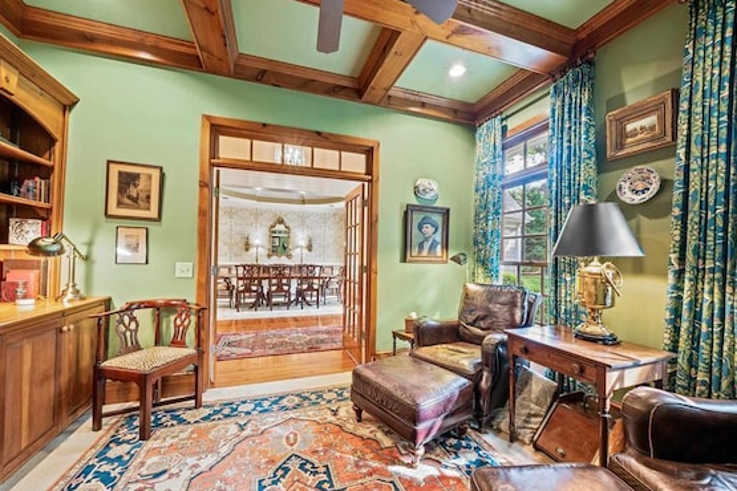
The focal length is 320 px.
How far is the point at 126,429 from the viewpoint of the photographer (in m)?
2.19

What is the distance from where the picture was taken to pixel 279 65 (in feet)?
9.98

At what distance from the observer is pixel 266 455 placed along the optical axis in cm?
191

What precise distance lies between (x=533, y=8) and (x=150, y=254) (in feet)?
11.7

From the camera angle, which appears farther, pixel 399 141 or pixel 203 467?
pixel 399 141

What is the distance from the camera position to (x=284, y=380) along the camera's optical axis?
3.11 meters

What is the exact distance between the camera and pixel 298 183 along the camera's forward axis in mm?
6369

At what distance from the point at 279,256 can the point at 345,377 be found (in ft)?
22.3

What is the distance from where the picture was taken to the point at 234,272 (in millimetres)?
8521

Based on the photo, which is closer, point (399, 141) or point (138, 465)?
point (138, 465)

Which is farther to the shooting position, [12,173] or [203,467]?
[12,173]

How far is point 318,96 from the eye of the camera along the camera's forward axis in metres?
3.30

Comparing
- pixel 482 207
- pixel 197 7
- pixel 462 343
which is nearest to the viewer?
pixel 197 7

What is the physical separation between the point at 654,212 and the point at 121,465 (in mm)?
3585

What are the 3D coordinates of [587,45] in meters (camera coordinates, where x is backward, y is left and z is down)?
(-2.48, -1.70, -1.54)

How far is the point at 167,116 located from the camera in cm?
283

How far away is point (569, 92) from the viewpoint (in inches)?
100

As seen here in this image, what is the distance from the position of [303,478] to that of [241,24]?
10.4 ft

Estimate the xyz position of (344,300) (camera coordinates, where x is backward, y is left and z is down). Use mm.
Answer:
(-4471, 328, 778)

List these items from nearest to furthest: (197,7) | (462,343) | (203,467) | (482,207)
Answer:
(203,467), (197,7), (462,343), (482,207)

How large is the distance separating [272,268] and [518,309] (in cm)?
582

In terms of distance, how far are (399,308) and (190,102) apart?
2.84m

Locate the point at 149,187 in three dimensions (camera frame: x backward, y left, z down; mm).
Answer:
(-2759, 1857, -486)
